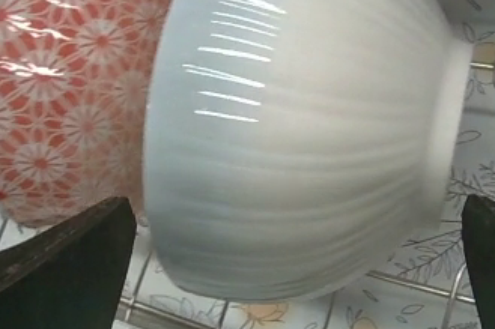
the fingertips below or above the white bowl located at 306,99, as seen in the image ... Below
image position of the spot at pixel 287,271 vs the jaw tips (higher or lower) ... Lower
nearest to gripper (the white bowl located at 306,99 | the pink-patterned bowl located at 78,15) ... The white bowl
